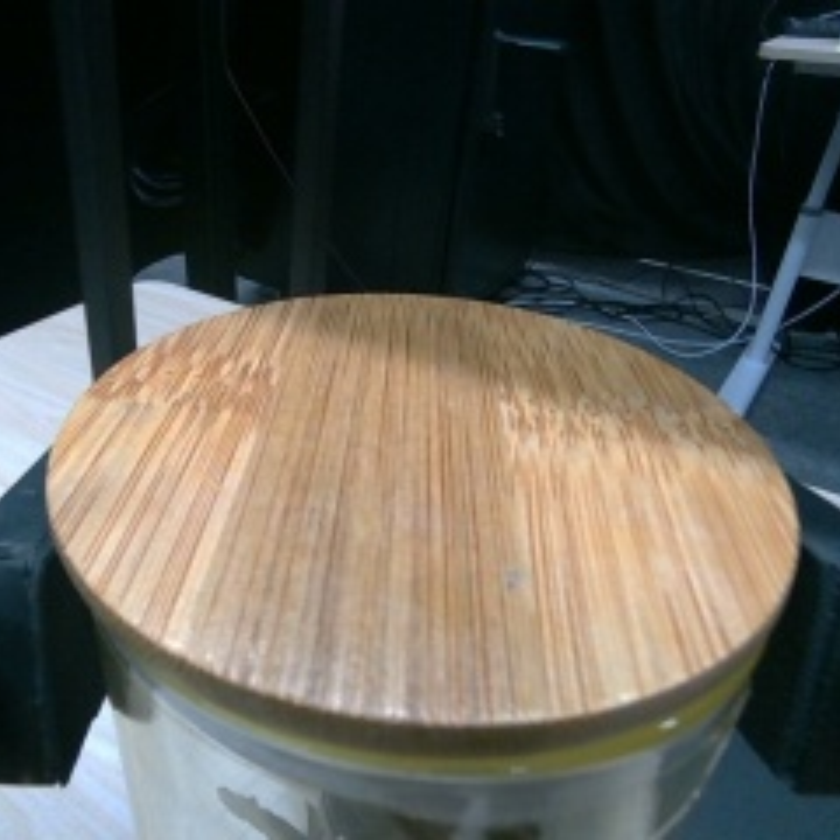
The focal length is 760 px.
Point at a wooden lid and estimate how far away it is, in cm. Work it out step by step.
Position in the image: (421, 519)
Opposite edges: (54, 523), (796, 523)
Size in the image = 796 - 54 = 742 px
True size ≈ 6.4 cm
Distance = focal length * true size / size in the image = 760 * 6.4 / 742 = 6.6 cm
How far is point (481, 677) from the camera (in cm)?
5.1
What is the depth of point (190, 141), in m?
1.490
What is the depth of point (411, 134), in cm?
154.0
